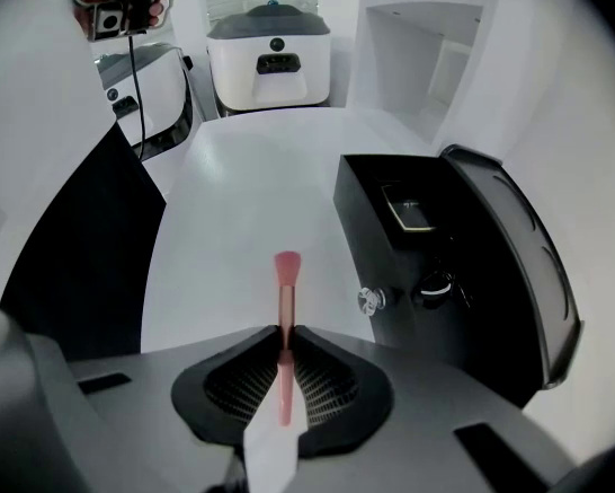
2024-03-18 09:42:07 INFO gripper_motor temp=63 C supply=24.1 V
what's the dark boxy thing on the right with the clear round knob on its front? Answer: an open black drawer
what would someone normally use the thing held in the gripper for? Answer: applying makeup
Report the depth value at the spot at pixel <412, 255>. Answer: 157 millimeters.
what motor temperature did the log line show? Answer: 63 c
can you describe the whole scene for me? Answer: a gripper with black fingers is holding a slim pink brush over a smooth white surface. an open black drawer with a clear knob and a few small items inside is on the right. white machines with dark tops and a hand holding a device are in the background.
